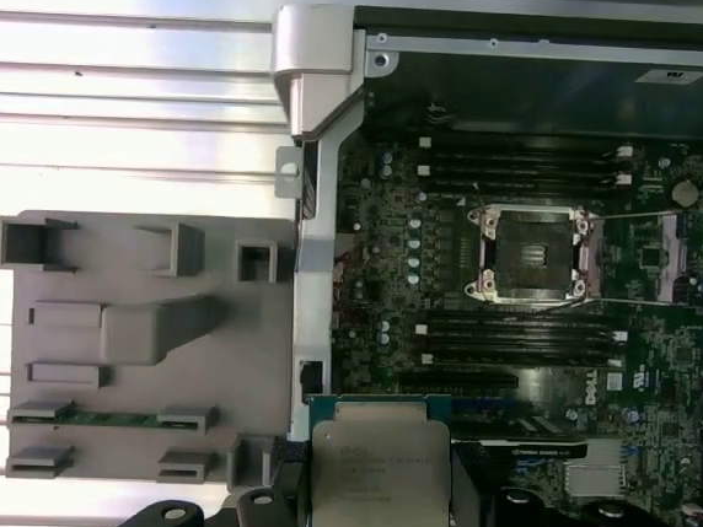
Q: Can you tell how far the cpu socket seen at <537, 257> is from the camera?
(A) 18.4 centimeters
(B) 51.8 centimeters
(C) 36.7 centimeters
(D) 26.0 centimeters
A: C
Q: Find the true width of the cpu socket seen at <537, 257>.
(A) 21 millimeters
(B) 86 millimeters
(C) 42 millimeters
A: B
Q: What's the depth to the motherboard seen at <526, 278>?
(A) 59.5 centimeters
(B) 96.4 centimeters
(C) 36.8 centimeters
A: C
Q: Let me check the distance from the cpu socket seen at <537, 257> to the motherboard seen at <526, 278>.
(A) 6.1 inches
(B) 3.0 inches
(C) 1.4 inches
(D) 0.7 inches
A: D
